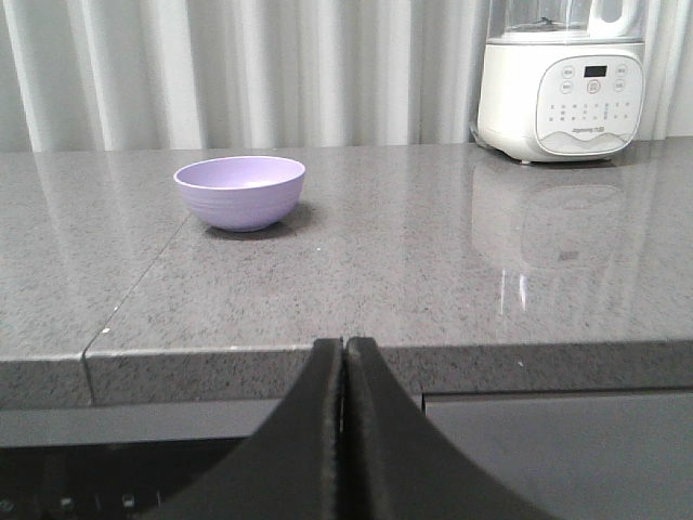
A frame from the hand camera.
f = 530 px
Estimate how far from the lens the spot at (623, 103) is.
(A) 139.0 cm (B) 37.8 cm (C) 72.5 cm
C
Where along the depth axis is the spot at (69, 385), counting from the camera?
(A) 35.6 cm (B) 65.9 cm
A
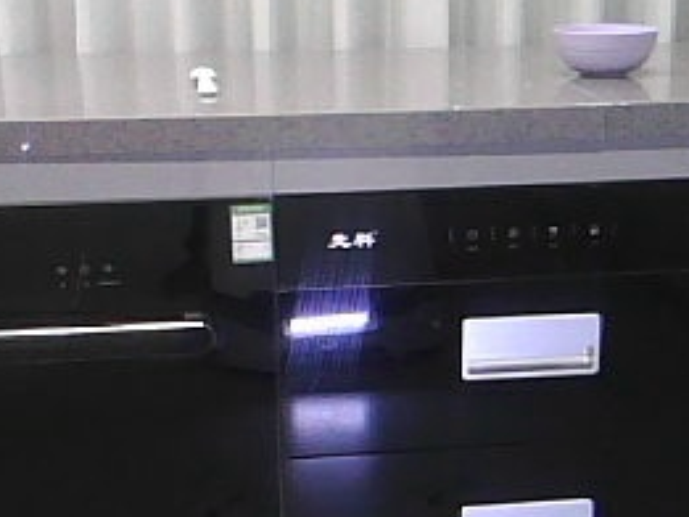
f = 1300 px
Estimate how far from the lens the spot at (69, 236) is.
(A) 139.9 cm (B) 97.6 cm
A
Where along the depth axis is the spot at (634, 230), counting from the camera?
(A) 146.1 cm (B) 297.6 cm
A
